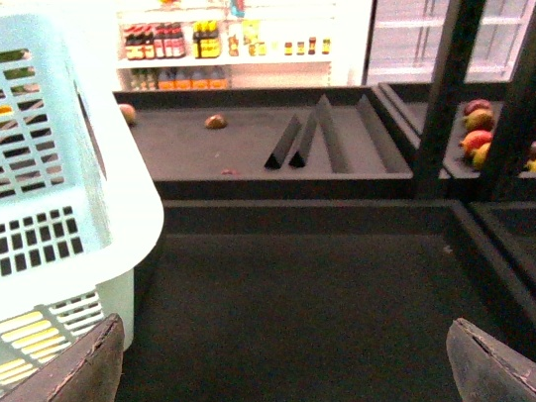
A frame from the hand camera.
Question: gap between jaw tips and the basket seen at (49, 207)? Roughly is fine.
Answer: Approximately 0.40 m

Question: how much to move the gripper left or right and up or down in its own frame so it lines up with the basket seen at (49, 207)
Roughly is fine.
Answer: 0.23 m left / 0.11 m down

